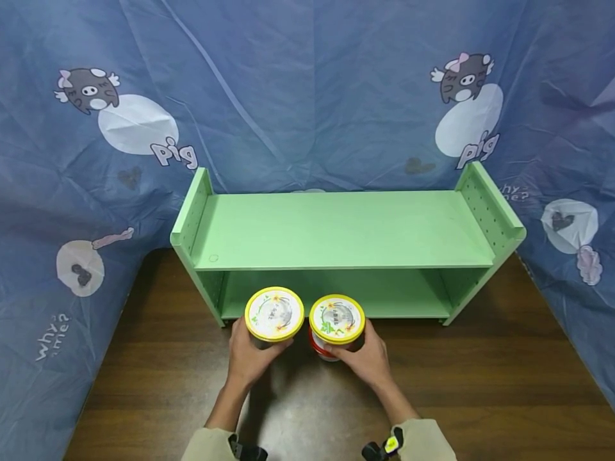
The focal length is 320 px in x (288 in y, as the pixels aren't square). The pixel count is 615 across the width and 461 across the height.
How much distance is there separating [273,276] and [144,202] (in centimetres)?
34.3

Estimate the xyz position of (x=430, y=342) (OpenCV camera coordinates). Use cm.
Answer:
(26.4, 26.8, 70.5)

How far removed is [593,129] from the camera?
22.30 inches

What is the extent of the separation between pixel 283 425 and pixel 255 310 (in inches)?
10.62

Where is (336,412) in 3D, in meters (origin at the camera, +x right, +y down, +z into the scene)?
(0.055, 0.383, 0.611)

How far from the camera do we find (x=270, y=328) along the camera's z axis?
510 mm

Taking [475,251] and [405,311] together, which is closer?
[475,251]

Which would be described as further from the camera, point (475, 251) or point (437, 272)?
point (437, 272)

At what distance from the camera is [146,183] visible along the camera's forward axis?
67.7 centimetres

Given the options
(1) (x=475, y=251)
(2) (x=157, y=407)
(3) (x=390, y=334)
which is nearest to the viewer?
(1) (x=475, y=251)

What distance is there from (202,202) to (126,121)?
0.21 metres

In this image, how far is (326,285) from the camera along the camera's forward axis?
75.0 cm

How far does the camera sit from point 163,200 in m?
0.75

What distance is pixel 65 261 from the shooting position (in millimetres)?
570

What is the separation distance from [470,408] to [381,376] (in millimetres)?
240

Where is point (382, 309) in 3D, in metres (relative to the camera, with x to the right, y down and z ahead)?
(0.161, 0.189, 0.702)

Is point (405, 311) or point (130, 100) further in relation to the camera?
point (405, 311)

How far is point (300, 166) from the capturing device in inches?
24.16

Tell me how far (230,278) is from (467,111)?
59.2 cm

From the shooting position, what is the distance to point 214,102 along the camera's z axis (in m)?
0.53

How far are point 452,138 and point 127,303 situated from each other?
80.9 centimetres

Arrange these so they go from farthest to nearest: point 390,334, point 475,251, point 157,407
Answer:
1. point 390,334
2. point 157,407
3. point 475,251

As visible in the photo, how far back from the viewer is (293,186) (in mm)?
662
